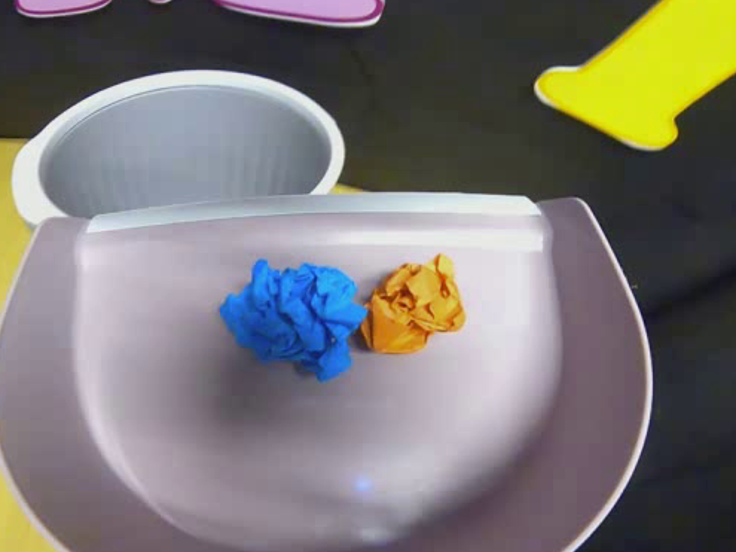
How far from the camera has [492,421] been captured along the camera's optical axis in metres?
0.153

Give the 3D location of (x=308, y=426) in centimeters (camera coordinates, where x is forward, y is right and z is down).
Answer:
(15.1, -2.0, 5.7)

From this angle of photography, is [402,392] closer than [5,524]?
Yes

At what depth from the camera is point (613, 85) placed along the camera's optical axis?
0.336 metres

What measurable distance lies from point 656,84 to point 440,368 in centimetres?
35.0

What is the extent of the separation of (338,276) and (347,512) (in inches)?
3.57

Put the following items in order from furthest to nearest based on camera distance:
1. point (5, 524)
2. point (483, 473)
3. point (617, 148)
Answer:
point (617, 148) > point (5, 524) > point (483, 473)

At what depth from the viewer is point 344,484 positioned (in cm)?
14.1

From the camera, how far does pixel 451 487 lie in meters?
0.140

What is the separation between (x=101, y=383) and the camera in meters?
0.149

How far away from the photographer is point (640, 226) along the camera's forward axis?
1.609ft

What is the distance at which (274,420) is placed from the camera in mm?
151

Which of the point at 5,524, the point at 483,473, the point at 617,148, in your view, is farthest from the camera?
the point at 617,148

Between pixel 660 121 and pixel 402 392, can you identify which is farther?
pixel 660 121

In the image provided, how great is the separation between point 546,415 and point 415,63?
358 mm

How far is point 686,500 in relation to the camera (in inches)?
19.95

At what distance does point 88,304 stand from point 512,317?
162 mm

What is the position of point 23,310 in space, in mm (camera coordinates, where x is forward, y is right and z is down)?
(135, -120, 7)

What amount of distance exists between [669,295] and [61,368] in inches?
26.72

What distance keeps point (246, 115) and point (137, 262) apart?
25.0 centimetres

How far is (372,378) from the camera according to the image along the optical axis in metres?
0.161

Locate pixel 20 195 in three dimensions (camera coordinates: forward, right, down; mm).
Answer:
(226, -200, -67)

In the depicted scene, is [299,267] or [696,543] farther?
[696,543]
